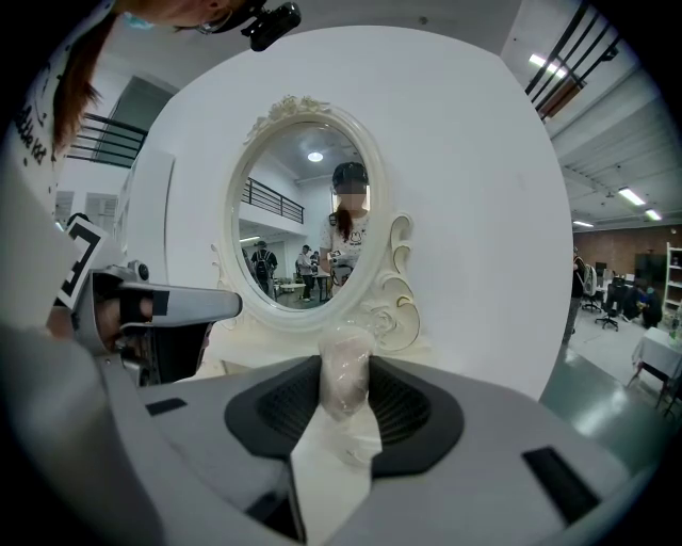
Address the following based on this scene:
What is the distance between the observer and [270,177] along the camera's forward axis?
440 mm

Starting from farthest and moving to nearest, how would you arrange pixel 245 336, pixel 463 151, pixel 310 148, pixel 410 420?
pixel 245 336 → pixel 310 148 → pixel 463 151 → pixel 410 420

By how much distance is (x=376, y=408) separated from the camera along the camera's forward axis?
9.0cm

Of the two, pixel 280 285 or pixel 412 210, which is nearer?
pixel 412 210

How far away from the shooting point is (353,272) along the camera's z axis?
1.155 feet

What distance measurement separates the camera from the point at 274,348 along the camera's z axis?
1.368ft

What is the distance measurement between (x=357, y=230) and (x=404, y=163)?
7.43 inches

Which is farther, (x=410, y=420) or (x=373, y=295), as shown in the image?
(x=373, y=295)

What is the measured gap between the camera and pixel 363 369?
10.1cm

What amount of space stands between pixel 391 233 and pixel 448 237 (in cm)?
12.6

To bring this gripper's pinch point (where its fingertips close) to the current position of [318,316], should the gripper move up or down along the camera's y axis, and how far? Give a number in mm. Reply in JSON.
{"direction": "down", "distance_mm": 44}

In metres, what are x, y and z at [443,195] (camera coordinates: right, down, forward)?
(0.218, -0.176, 0.298)

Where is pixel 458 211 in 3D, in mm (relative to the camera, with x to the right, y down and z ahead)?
(251, -141, 295)

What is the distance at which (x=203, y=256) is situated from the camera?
475 millimetres

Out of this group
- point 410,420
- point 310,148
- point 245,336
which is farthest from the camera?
point 245,336

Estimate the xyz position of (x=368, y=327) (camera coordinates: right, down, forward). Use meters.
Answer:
(0.055, 0.118, 0.355)

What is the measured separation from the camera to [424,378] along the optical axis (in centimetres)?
7.0

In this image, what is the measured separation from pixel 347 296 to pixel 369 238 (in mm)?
135

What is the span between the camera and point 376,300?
34.9cm

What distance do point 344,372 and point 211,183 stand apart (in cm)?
71.1

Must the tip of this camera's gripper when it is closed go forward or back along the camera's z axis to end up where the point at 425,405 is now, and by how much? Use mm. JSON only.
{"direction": "back", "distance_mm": 54}

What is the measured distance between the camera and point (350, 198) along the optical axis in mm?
366

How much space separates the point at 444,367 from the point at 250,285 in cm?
59.3

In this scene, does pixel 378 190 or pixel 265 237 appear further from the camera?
pixel 265 237

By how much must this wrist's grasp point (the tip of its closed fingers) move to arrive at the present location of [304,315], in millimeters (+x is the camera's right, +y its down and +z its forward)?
(-94, 46, 291)

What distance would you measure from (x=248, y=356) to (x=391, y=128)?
67.2 cm

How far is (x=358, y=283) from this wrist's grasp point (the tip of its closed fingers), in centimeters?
24.3
